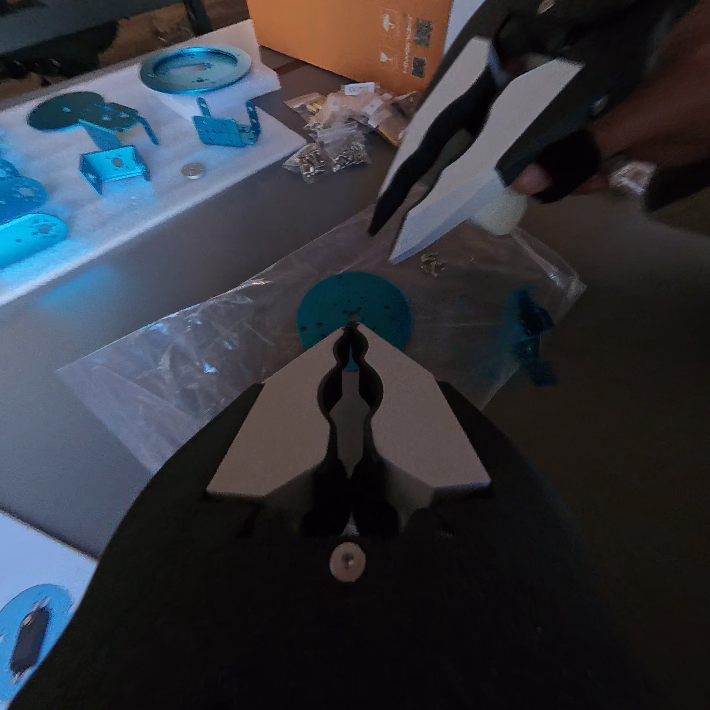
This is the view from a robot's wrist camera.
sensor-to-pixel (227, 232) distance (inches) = 10
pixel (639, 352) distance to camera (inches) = 8
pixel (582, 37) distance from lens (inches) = 5
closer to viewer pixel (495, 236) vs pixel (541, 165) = pixel (541, 165)
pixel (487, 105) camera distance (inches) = 6
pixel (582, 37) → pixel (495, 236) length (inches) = 5
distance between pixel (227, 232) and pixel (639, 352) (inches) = 12
